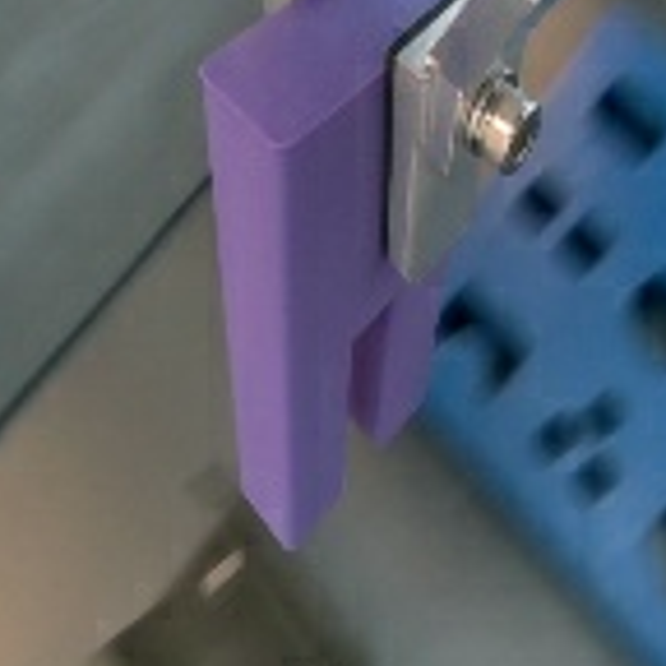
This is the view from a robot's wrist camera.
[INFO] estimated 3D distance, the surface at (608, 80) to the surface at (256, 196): 39 centimeters
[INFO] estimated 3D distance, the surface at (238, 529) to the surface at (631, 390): 24 centimeters
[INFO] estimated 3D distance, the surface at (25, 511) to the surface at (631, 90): 45 centimeters
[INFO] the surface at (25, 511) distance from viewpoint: 49 centimeters
